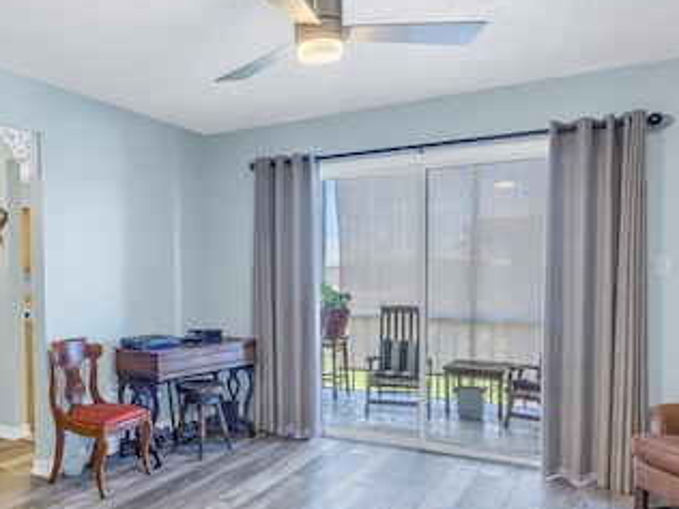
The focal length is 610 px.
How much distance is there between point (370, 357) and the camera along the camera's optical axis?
15.6 feet

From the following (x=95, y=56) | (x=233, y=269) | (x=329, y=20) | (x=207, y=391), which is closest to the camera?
(x=329, y=20)

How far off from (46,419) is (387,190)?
9.47 feet

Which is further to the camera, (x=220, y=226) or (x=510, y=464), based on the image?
(x=220, y=226)

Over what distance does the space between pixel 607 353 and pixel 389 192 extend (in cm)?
181

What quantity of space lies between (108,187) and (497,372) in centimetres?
302

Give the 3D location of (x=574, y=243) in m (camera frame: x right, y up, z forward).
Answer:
(1.38, 0.04, 3.92)

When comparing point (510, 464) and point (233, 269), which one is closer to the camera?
point (510, 464)

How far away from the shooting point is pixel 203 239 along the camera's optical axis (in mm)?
5128

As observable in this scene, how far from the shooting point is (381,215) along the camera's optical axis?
15.4 ft

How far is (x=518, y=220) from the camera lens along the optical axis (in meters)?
4.26

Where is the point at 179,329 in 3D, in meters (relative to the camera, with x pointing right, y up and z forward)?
(-1.36, -0.64, 4.93)

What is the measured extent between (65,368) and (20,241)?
1.18 m

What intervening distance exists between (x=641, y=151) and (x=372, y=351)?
2.17 meters

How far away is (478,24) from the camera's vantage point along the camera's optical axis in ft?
8.03

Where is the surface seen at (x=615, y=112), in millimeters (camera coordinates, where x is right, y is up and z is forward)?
(1583, 807, 3943)

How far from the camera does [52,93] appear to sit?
12.3 feet

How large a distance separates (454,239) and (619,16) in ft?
5.52

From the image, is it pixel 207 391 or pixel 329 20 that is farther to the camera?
pixel 207 391

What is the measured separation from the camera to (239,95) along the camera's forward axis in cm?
410

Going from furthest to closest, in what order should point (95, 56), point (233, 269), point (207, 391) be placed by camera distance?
point (233, 269), point (207, 391), point (95, 56)

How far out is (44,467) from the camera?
3518 millimetres

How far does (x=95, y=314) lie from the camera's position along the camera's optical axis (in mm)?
4001
